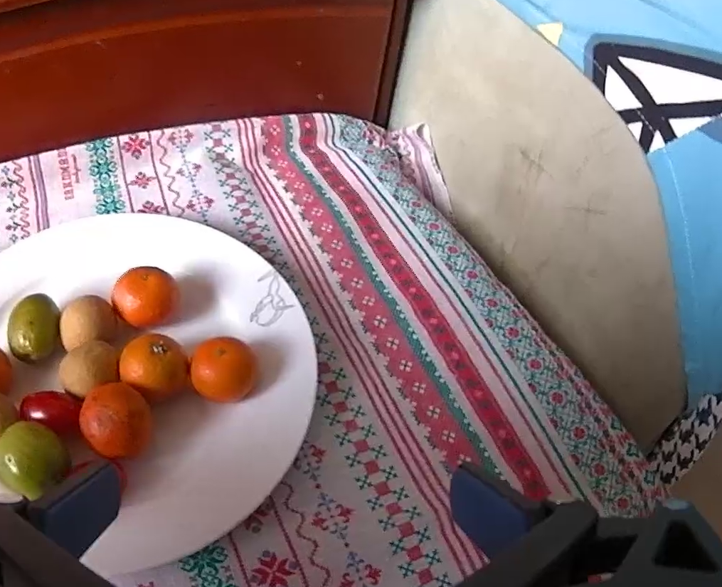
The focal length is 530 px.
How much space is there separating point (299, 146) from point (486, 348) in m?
0.207

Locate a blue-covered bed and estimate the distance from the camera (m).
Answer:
[648,113], 0.242 m

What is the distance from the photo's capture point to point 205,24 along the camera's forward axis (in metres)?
0.300

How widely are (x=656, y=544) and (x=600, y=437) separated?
20.7 centimetres

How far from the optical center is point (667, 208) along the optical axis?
0.246 metres

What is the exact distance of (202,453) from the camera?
212mm

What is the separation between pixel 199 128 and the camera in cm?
34.6

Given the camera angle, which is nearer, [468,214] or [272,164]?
[272,164]

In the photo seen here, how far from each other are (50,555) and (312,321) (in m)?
0.223

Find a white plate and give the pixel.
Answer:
(236, 475)

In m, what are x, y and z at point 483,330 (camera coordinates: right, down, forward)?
(0.068, 0.020, 0.290)

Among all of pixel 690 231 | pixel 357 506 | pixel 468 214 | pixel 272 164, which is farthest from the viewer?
pixel 468 214

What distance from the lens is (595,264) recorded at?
30.3 cm

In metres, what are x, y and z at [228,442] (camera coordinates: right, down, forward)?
(-0.056, 0.064, 0.216)

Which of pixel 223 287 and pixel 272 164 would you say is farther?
pixel 272 164

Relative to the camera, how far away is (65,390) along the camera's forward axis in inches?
8.15

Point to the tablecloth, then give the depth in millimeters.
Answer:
[400, 306], 298 millimeters

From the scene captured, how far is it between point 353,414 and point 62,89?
263mm

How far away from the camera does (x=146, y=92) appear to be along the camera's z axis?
12.30 inches

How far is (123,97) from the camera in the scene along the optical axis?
0.306 meters

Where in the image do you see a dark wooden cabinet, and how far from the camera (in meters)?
[78, 55], 0.268 meters
